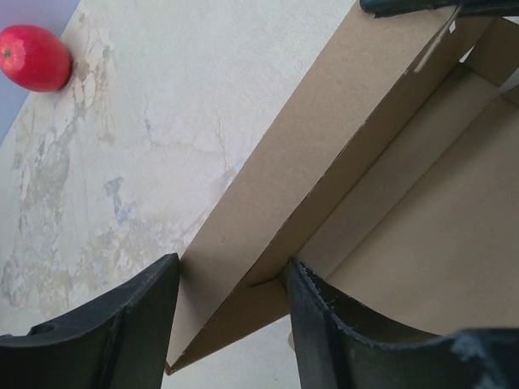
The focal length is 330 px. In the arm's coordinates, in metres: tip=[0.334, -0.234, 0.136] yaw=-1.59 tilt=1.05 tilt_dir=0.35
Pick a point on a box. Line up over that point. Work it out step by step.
Box: pixel (362, 91)
Spot straight below the gripper: (232, 263)
Offset right in the image ≈ 0.062 m
Offset up in the image ≈ 0.056 m
Image right, in the arm's axes = (cos(yaw), sin(yaw)) = (cos(-1.59), sin(-1.59)) = (-0.019, -1.000)
Image up, in the arm's axes = (-sin(yaw), cos(yaw)) = (1.000, -0.019)
Move = offset right × image right + offset up × image up = 0.062 × (-0.019, -1.000) + 0.056 × (1.000, -0.019) = (0.055, -0.063) m
New position = tip + move = (0.334, -0.234) + (0.055, -0.063) = (0.389, -0.297) m
Distance to move = √(0.055² + (-0.063)²) = 0.084 m
Lined up before the move (within 0.02 m)? 0.084 ≥ 0.02, so no
